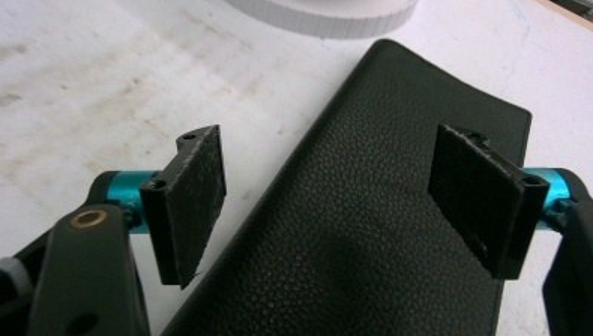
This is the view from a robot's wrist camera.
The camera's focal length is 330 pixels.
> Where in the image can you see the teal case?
I don't see the teal case anywhere in the frame.
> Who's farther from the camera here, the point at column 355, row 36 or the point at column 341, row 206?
the point at column 355, row 36
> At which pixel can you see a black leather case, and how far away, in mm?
column 359, row 233, 119 mm
